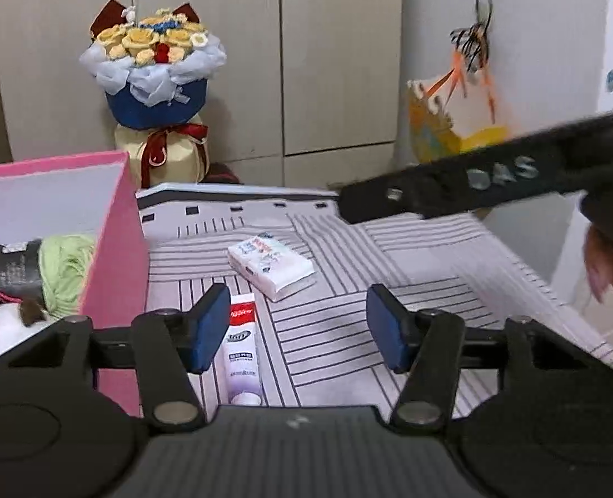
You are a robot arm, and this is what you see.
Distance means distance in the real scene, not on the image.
straight-line distance the point at (311, 320) to the point at (104, 350): 24.1 cm
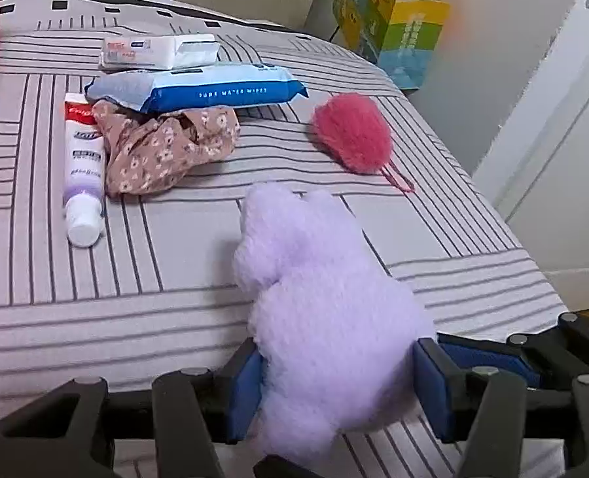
straight-line distance the point at (533, 70) to the point at (364, 259): 59.4 cm
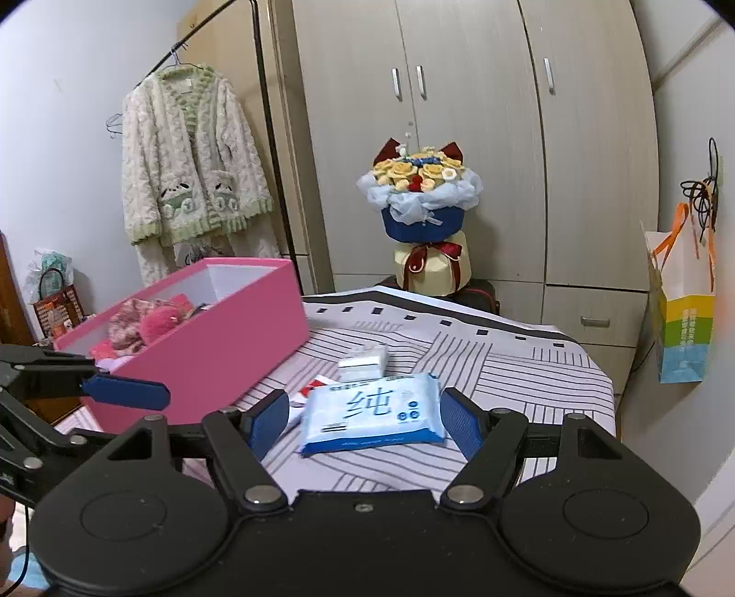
straight-line distance the point at (313, 498) to the point at (439, 384): 29.6 cm
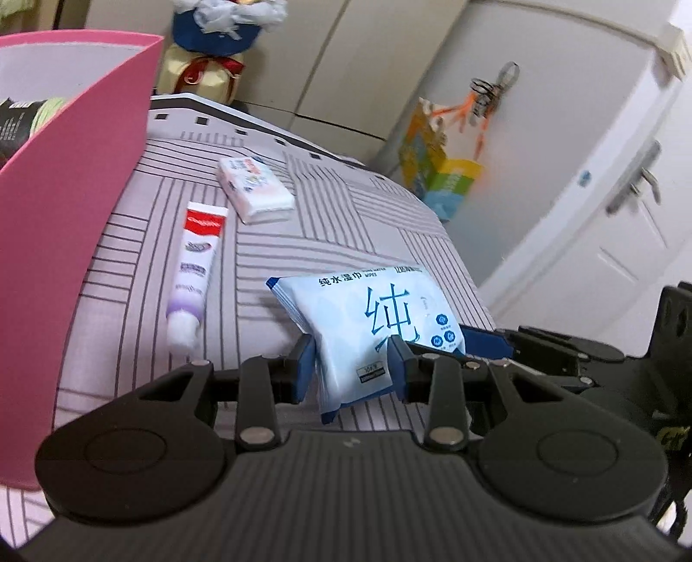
straight-line distance the point at (263, 490) to the point at (116, 351): 14.8 cm
